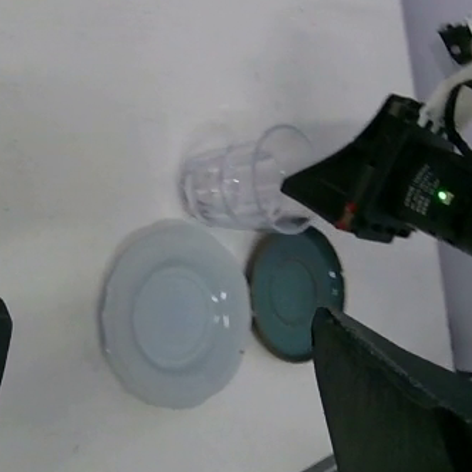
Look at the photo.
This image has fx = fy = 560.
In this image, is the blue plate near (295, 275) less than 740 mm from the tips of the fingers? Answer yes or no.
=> yes
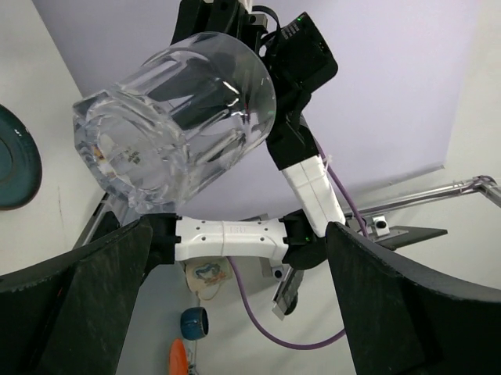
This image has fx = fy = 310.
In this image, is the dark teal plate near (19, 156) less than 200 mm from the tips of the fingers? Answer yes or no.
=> no
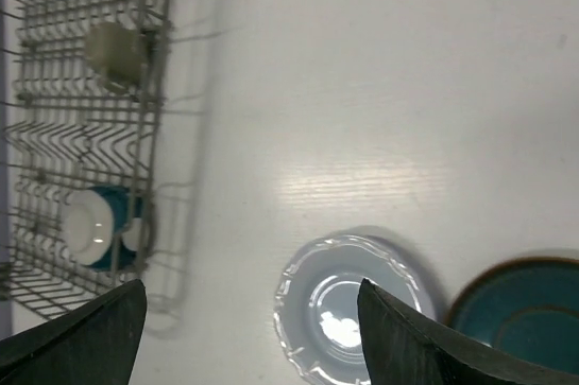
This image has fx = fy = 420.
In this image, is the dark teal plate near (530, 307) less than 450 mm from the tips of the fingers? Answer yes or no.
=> yes
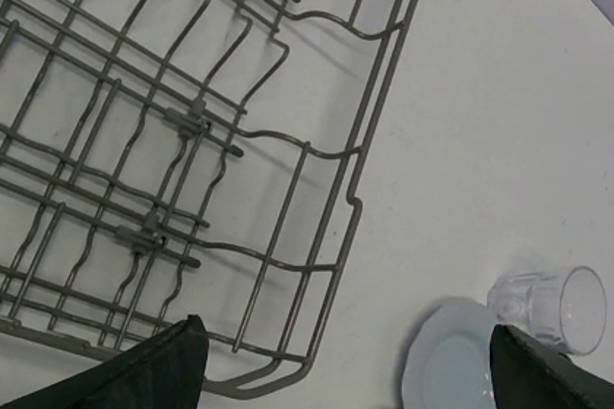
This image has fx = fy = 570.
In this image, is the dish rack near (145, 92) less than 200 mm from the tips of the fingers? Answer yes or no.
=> no
